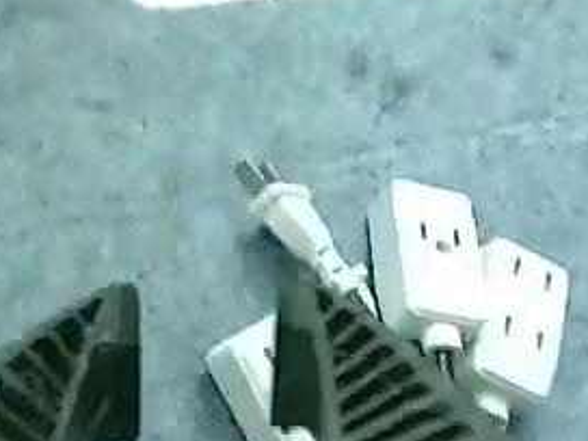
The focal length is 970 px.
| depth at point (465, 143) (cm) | 35.6 |
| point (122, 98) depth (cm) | 30.2 |
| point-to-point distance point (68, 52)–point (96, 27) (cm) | 1.5 |
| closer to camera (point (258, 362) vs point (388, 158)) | point (258, 362) |
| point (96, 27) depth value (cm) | 31.0 |
